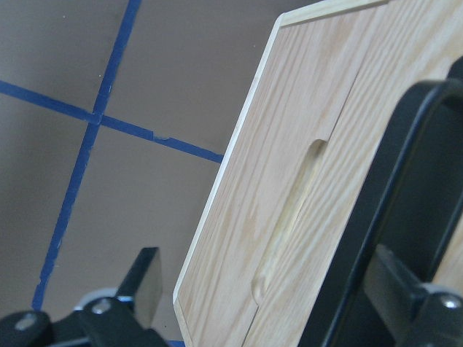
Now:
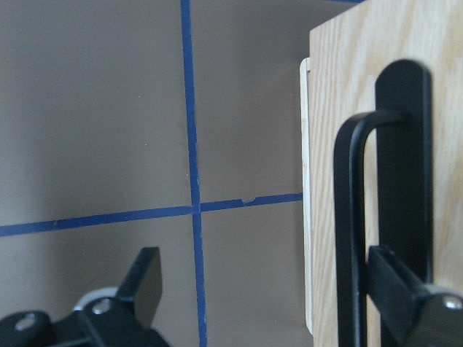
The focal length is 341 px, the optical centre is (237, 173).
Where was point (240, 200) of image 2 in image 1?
[151, 133]
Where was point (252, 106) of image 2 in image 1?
[207, 35]
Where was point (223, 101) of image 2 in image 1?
[175, 14]
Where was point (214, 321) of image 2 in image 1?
[68, 250]
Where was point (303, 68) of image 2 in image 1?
[278, 23]
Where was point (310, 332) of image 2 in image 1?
[172, 302]
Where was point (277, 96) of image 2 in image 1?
[238, 39]
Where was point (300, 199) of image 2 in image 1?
[218, 161]
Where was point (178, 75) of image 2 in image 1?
out of view
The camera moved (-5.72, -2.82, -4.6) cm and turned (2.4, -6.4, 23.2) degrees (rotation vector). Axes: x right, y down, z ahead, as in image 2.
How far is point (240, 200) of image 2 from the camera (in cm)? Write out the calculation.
Match in image 1: (151, 133)
Lens distortion: small
With the camera's turn undone = (151, 133) rotated by (-2.4, 6.4, -23.2) degrees = (184, 176)
Shift in x = 184 - 240 = -56 px
Pixels from centre = 184 - 237 = -53 px
Depth = (focal length · move right - pixels from centre · move ahead) / shift = (341 · (-5.72) - (-53) · (-4.6)) / (-56) = (-1950.52 - 243.8) / (-56) = -2194.32 / (-56) = 39.2 cm
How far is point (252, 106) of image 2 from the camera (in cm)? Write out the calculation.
Match in image 1: (207, 35)
Lens distortion: small
With the camera's turn undone = (207, 35) rotated by (-2.4, 6.4, -23.2) degrees = (197, 67)
Shift in x = 197 - 252 = -55 px
Pixels from centre = 197 - 237 = -40 px
Depth = (focal length · move right - pixels from centre · move ahead) / shift = (341 · (-5.72) - (-40) · (-4.6)) / (-55) = (-1950.52 - 184) / (-55) = -2134.52 / (-55) = 38.8 cm
